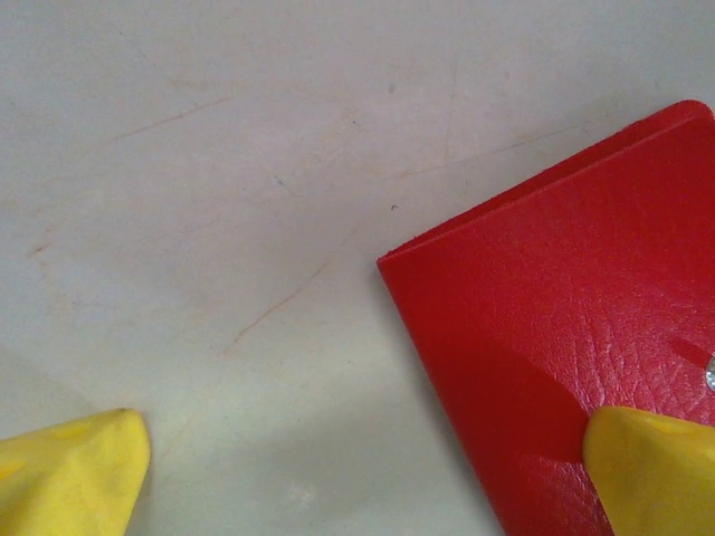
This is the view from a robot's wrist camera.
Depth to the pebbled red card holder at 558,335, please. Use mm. 94 millimetres.
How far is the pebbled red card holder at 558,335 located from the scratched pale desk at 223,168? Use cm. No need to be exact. Close to 8 centimetres.
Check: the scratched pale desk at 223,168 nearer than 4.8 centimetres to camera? No.
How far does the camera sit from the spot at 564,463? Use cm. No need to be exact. That's 10 centimetres.
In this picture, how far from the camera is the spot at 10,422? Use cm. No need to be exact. 9 centimetres or so.
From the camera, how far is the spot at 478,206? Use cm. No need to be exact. The camera is 10 centimetres from the spot at 478,206.
